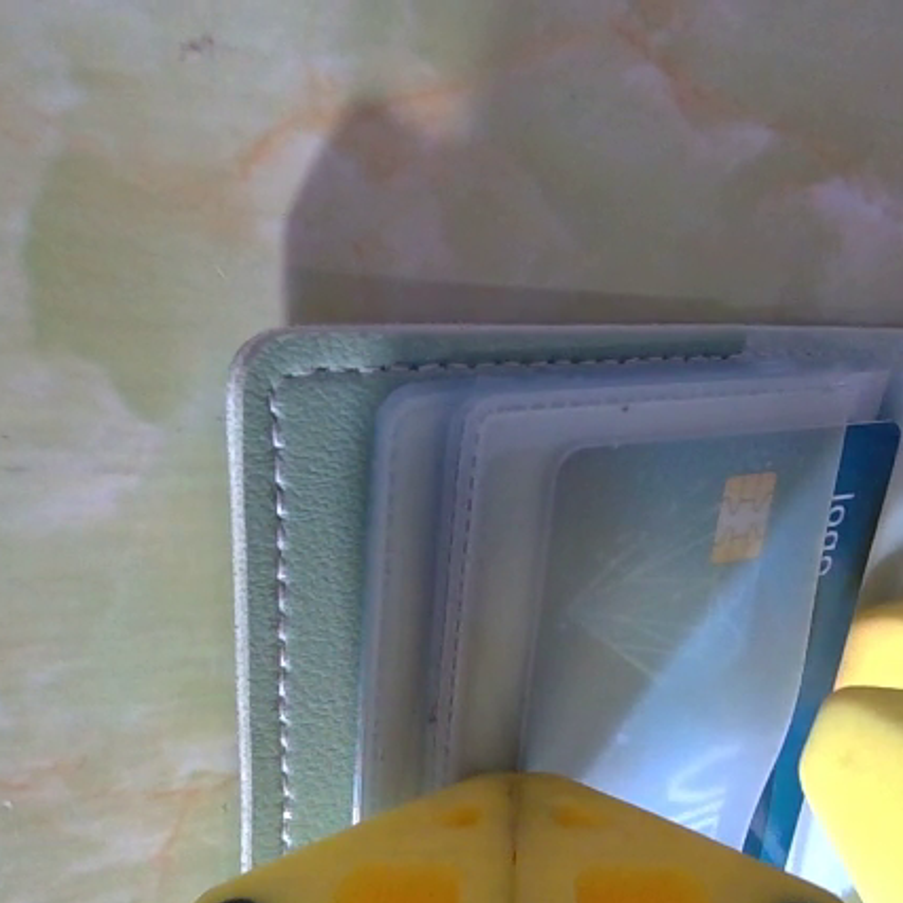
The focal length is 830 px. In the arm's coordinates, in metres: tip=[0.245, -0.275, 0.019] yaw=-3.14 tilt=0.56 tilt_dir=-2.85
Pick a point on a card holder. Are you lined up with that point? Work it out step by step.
Card holder: pixel (284, 595)
Where the gripper would land: (514, 766)
Error right in the image ≈ -0.024 m
Error up in the image ≈ 0.027 m
Image right, in the arm's axes = (cos(yaw), sin(yaw)) = (cos(-3.14), sin(-3.14)) = (-1.000, -0.002)
Image up, in the arm's axes = (-sin(yaw), cos(yaw)) = (0.002, -1.000)
Move = error right × image right + error up × image up = -0.024 × (-1.000, -0.002) + 0.027 × (0.002, -1.000) = (0.024, -0.027) m
New position = tip + move = (0.245, -0.275) + (0.024, -0.027) = (0.269, -0.302) m
Distance to move = √(0.024² + (-0.027)²) = 0.036 m
Lined up (within 0.02 m)? 0.036 ≥ 0.02, so no
